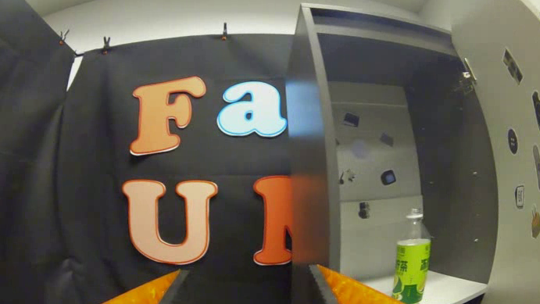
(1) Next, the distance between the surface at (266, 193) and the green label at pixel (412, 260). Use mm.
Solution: 452 mm
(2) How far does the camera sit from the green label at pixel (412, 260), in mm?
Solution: About 343 mm.
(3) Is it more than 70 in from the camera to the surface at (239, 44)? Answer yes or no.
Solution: no
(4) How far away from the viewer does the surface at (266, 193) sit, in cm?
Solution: The surface at (266, 193) sits about 70.4 cm away.
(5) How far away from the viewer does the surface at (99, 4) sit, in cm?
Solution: Depth: 148.2 cm.
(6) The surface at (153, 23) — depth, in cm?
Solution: Looks like 147.5 cm.
